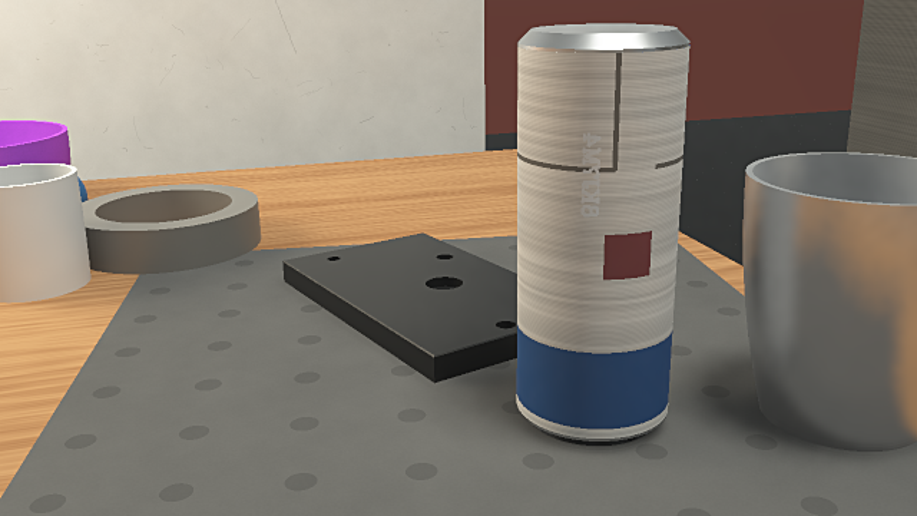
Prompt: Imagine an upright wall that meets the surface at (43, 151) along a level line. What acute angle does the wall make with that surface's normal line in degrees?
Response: 89°

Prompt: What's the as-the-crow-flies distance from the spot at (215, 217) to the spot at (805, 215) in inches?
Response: 13 inches

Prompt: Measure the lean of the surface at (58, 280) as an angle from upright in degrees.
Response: 2°

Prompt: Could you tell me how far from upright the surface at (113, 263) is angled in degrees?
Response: 0°

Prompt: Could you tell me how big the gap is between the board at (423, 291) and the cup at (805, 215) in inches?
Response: 3 inches

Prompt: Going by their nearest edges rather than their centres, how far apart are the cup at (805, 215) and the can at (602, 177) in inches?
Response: 1 inch

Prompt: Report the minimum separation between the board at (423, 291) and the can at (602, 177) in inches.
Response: 1 inch

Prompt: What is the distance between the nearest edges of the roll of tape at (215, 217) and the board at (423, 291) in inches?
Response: 2 inches

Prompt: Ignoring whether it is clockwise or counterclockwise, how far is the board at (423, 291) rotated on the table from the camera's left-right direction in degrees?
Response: 56°

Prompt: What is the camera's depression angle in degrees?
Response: 18°

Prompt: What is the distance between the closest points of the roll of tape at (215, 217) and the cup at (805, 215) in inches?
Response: 11 inches

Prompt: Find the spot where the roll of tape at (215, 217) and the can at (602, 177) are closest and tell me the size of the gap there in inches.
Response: 9 inches

